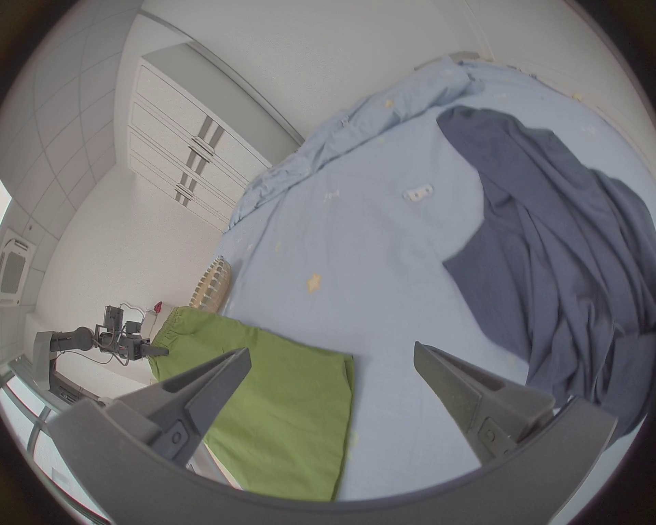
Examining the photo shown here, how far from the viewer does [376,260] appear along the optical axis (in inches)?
10.00

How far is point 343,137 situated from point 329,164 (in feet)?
0.340

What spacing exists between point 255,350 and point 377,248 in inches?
10.89

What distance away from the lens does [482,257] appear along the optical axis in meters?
0.153

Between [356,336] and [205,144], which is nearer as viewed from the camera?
[356,336]

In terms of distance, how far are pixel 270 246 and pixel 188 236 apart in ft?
9.214

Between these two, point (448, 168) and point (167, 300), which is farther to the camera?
point (167, 300)

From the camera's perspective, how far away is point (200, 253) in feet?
8.354

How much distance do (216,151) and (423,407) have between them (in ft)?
5.898

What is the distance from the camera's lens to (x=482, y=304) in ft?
0.442

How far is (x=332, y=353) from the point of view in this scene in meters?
0.219

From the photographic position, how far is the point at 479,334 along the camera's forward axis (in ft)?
0.422

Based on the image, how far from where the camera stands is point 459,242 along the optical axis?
0.186 m

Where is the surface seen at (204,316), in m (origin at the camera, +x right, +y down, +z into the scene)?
(-0.296, 0.128, 0.364)

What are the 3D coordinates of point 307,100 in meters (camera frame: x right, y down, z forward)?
(-0.166, -1.352, 1.149)

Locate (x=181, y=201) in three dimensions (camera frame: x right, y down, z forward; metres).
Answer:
(-1.904, -0.803, 1.828)

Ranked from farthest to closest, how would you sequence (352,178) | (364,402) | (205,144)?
(205,144)
(352,178)
(364,402)

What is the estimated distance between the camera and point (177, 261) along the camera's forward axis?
8.533 feet

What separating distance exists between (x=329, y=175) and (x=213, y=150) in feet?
4.382

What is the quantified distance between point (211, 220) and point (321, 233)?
7.915 ft

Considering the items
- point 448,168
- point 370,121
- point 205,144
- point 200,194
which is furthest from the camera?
point 200,194

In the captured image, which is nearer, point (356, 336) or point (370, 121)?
point (356, 336)

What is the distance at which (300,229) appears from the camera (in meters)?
0.450
